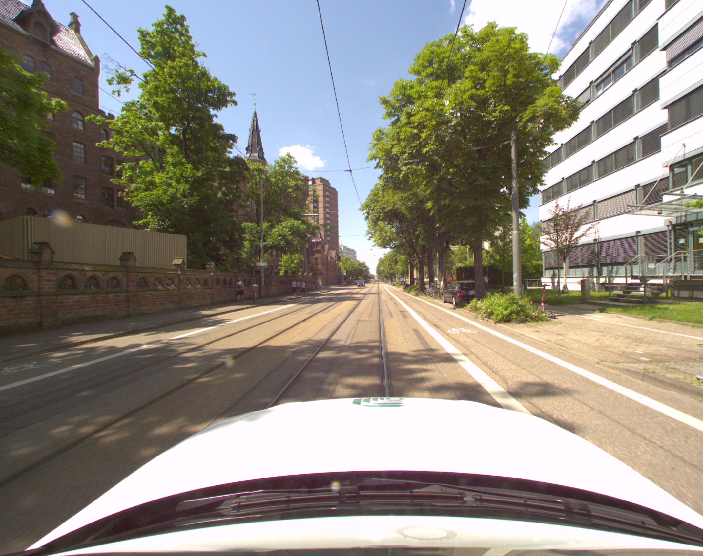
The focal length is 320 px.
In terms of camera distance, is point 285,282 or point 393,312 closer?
point 393,312

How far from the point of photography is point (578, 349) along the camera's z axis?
6.45m

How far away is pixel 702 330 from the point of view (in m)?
7.53

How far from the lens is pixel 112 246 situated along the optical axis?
18.0 meters

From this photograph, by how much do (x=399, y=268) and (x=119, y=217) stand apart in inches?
1778

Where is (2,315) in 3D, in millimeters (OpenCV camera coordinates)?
(-10142, 1088, 10073)

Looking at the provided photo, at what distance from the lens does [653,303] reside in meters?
12.2

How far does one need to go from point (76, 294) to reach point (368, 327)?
10743 mm

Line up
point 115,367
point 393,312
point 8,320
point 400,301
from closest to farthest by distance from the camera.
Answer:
point 115,367 < point 8,320 < point 393,312 < point 400,301

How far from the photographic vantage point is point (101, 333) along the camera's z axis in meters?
10.9

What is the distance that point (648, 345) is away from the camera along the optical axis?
643 centimetres

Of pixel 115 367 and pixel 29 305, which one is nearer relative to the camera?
pixel 115 367

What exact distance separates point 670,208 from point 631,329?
12516 millimetres

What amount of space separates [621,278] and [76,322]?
30.2m

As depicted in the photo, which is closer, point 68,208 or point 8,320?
point 8,320

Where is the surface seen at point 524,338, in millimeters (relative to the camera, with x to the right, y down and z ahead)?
(4536, 1550, 7987)

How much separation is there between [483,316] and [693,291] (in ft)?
38.7

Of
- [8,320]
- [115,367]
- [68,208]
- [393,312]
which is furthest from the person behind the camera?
[68,208]

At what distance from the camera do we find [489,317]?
36.9ft

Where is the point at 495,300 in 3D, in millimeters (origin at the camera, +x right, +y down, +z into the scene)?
(5530, 861, 11772)

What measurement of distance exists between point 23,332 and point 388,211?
23936 millimetres

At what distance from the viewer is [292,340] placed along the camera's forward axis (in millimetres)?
8325

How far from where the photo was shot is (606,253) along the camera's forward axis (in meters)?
23.0
